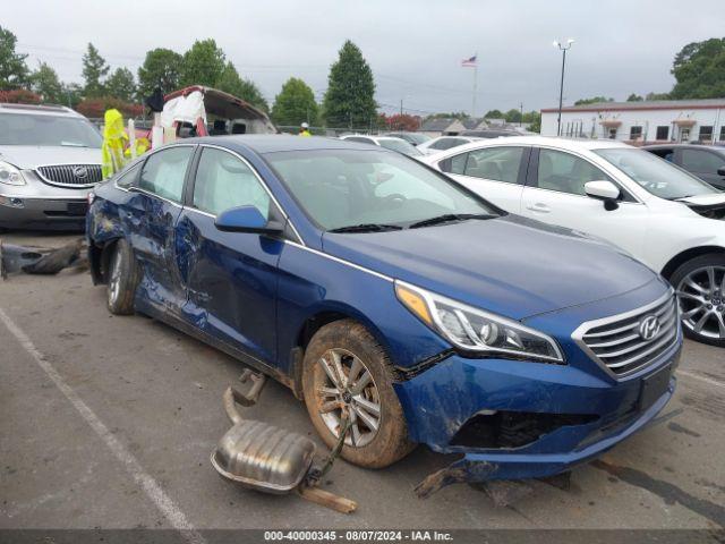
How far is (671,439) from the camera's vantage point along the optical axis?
328 centimetres

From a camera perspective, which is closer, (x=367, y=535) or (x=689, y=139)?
(x=367, y=535)

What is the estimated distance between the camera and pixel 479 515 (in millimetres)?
2604

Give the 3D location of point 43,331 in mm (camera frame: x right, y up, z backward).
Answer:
(-2560, -477, -4805)

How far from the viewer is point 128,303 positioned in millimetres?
4898

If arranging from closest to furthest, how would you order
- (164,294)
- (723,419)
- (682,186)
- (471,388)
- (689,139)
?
(471,388) < (723,419) < (164,294) < (682,186) < (689,139)

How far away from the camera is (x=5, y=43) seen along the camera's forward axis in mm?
74562

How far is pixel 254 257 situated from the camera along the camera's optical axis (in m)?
3.33

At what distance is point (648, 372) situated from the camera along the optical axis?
262cm

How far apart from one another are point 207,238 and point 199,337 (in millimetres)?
683

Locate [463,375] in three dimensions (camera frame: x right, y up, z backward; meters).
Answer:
(0.40, -0.41, -2.39)

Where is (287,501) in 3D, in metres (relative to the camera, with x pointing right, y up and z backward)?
(-0.34, -1.03, -2.68)

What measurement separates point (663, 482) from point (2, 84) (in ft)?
274

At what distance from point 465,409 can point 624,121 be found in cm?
7072

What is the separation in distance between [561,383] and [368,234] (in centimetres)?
126

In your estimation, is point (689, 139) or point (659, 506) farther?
point (689, 139)

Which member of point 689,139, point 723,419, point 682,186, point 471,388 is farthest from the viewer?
point 689,139

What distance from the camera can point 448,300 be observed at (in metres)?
2.54

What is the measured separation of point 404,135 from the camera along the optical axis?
2598 centimetres

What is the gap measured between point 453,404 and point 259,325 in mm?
1355

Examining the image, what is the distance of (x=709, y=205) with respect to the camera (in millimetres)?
4984

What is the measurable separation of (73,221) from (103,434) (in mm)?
5502
